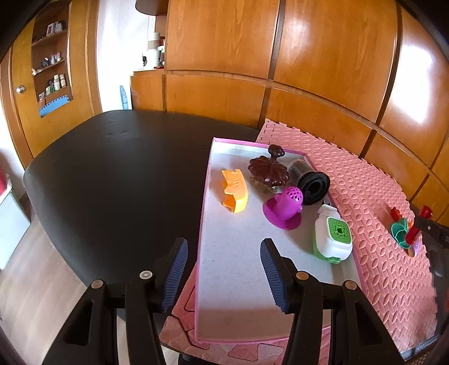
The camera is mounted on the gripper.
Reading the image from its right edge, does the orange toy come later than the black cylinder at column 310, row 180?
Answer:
Yes
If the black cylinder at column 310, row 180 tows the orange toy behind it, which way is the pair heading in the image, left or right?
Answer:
Right
